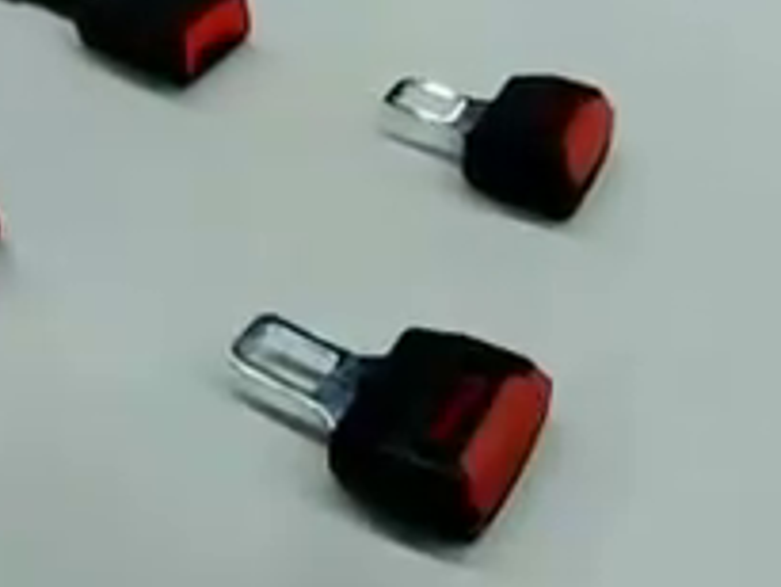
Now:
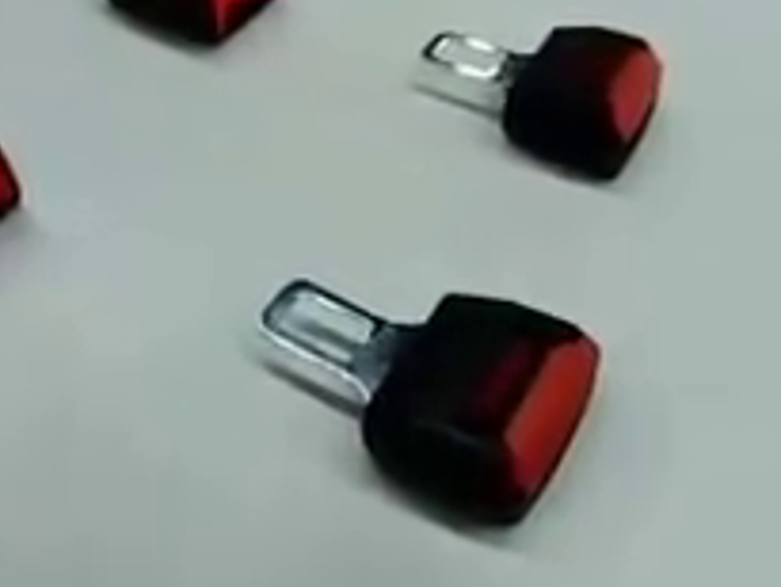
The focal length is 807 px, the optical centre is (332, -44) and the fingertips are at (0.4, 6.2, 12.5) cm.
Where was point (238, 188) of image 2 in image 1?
[208, 226]
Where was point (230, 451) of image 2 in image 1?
[202, 475]
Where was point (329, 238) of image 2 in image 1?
[294, 275]
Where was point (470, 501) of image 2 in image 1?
[429, 522]
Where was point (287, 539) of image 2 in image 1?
[255, 560]
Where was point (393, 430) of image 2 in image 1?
[358, 455]
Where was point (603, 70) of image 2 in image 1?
[558, 117]
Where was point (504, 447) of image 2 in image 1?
[461, 472]
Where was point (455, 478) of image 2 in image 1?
[415, 500]
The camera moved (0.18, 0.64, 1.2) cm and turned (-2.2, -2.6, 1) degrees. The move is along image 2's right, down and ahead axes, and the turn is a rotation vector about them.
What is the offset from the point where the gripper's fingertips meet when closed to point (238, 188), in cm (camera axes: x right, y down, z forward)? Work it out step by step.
In image 1: (208, 226)
Lens distortion: too large to triangulate
Depth ≈ 27.3 cm
Right of the camera ≈ -3.3 cm
Down from the camera ≈ 8.2 cm
Offset = (right, down, depth) − fingertips = (-3.3, 8.2, 27.3) − (0.4, 6.2, 12.5) = (-3.7, 2.0, 14.8) cm
Between the fingers? no
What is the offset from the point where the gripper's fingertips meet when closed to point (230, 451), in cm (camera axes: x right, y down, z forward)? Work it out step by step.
In image 1: (202, 475)
Lens distortion: too large to triangulate
Depth ≈ 18.5 cm
Right of the camera ≈ -2.7 cm
Down from the camera ≈ 13.3 cm
Offset = (right, down, depth) − fingertips = (-2.7, 13.3, 18.5) − (0.4, 6.2, 12.5) = (-3.1, 7.1, 6.0) cm
Between the fingers? no
